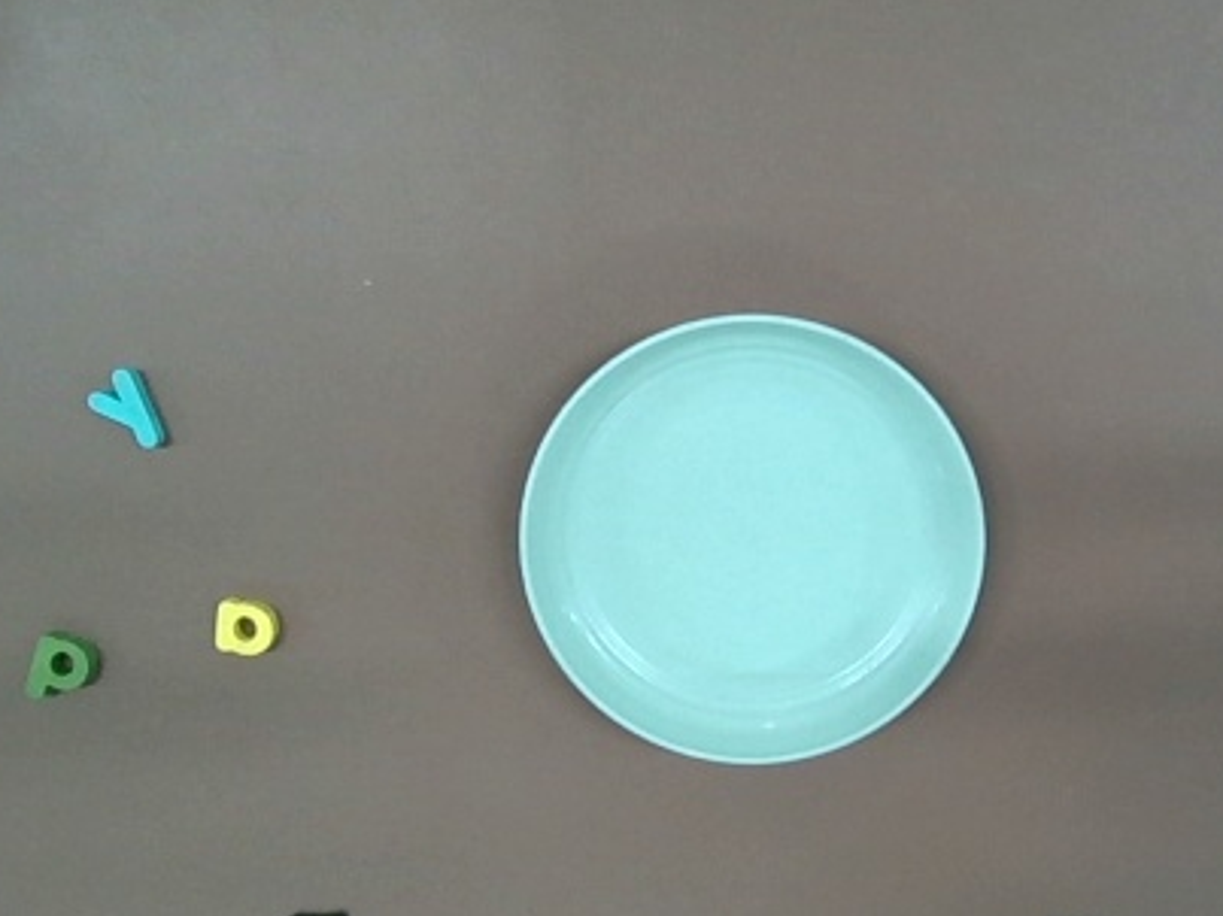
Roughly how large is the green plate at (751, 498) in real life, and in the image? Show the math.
True size ≈ 19.8 cm
Edge pixels: (591, 379), (911, 698)
Apparent size = √((911 - 591)² + (698 - 379)²) = 452 px
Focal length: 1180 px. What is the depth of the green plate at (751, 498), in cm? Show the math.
Distance = focal length × true size / apparent size = 1180 × 19.8 / 452 = 51.7 cm
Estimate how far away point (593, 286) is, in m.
0.501
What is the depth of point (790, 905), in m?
0.570
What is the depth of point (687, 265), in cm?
50.0
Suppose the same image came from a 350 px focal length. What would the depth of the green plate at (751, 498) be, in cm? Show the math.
Distance = focal length × true size / apparent size = 350 × 19.8 / 452 = 15.3 cm
